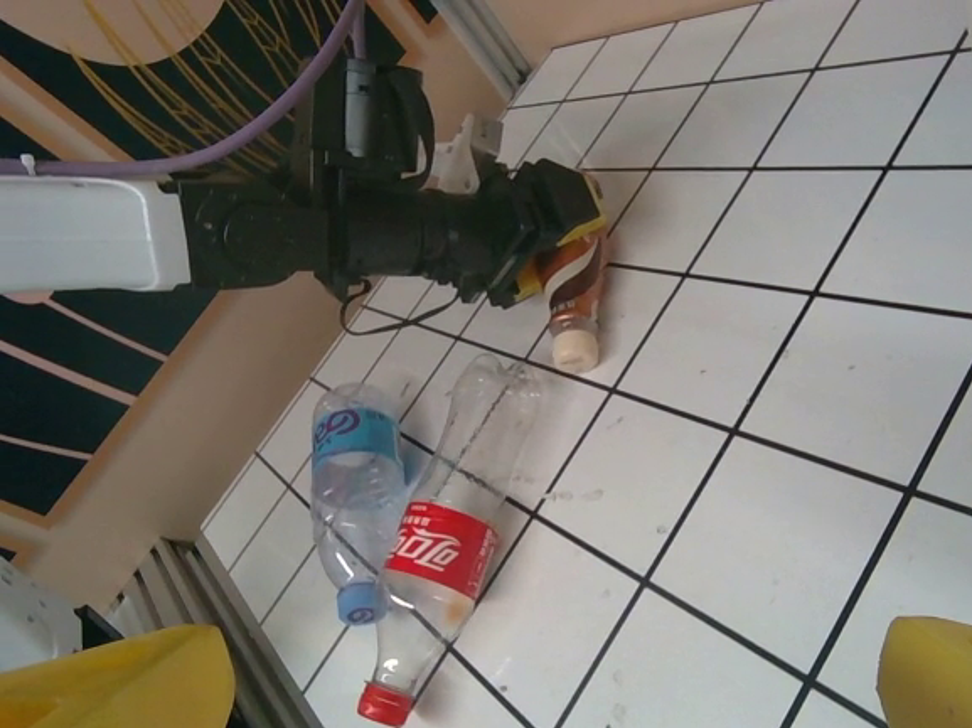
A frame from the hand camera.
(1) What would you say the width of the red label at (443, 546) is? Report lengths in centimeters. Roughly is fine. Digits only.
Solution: 6
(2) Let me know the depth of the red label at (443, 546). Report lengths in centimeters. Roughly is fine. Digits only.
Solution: 40
